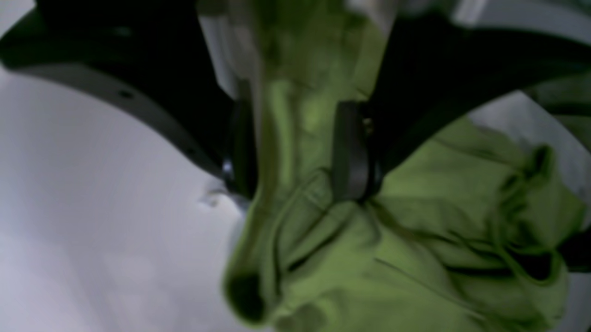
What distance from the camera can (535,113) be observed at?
0.822ft
